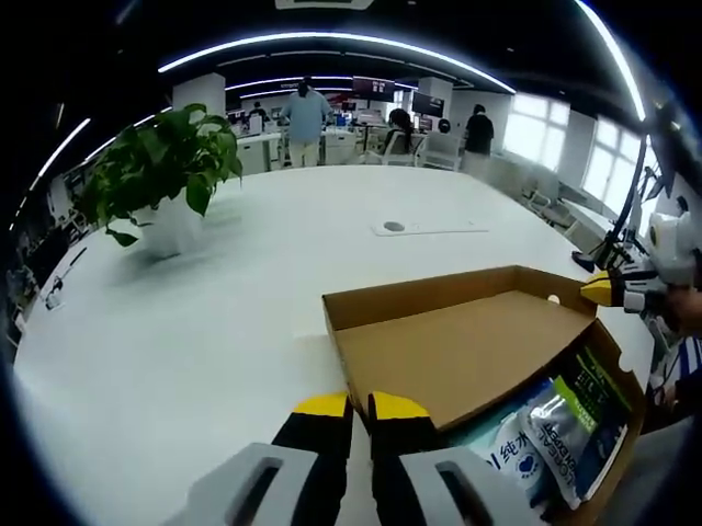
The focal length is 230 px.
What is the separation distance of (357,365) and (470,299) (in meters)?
0.171

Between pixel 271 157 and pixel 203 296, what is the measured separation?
3.205m

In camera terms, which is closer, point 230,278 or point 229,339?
point 229,339

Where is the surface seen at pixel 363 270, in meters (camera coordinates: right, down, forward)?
(0.002, -0.024, 0.347)

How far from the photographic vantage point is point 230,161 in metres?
0.366

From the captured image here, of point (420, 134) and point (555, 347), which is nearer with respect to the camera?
point (555, 347)

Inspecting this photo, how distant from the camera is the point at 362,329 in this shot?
0.231 metres

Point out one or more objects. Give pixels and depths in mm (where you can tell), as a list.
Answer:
- potted green plant [165, 186]
- open brown shoe box [629, 386]
- table [197, 329]: 240 mm

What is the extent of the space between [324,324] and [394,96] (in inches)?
131.05

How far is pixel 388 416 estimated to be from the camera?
0.083 meters

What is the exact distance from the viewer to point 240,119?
3.811 m

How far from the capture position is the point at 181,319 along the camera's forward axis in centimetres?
24.6

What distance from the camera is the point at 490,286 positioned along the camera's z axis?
274 millimetres

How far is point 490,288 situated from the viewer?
0.275 metres

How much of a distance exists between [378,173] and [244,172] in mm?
2474

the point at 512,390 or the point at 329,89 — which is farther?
the point at 329,89

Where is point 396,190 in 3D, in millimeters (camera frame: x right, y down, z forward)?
(104, -292, 657)

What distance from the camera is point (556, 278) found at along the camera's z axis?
0.761 ft
